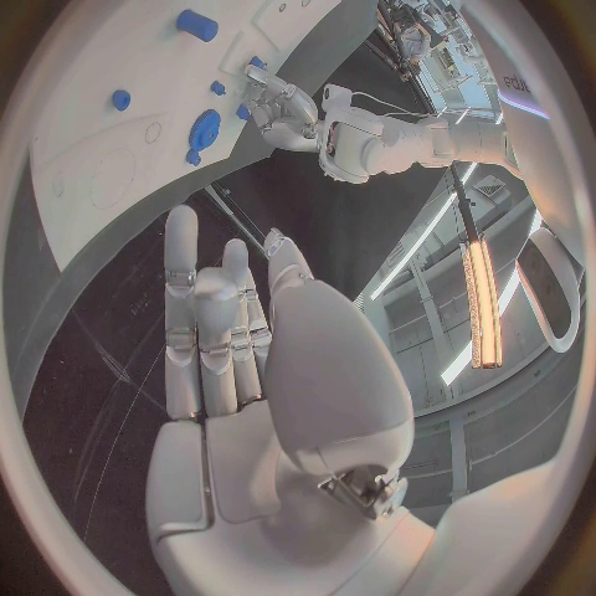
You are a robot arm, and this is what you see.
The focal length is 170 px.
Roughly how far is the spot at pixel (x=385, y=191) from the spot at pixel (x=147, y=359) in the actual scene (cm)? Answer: About 167.3 centimeters, straight-line.
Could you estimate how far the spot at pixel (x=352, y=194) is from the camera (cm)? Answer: Roughly 109.9 centimeters.
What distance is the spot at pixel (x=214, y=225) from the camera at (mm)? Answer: The spot at pixel (x=214, y=225) sits about 800 millimeters away.
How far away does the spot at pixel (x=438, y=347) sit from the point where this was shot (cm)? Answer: 160.1 centimeters from the camera.
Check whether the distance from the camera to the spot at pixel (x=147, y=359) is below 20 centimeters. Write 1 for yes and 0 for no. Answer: 0
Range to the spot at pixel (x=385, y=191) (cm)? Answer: It's 108.1 centimeters away.
